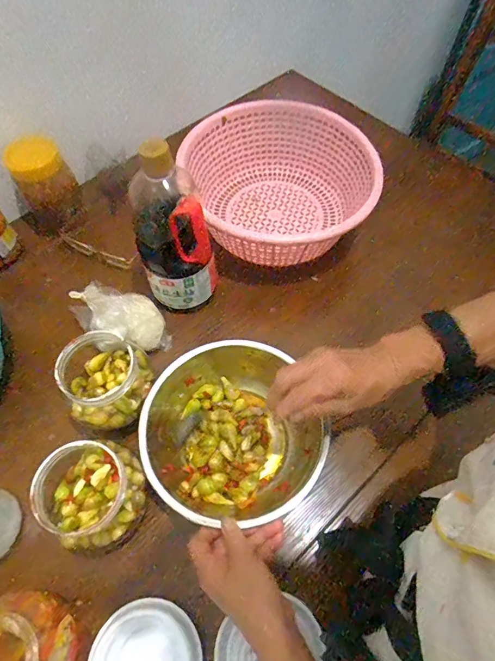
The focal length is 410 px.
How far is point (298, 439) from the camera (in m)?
0.464
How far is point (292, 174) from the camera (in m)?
0.617
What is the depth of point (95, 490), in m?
0.396
